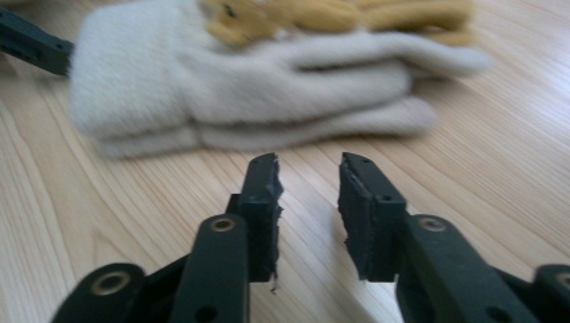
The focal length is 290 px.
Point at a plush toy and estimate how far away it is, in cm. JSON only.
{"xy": [248, 20], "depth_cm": 11.7}
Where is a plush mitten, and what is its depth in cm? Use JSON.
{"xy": [172, 92], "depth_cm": 12.5}
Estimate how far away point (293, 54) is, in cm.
11.9
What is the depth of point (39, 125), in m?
0.162
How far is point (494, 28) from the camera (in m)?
0.174
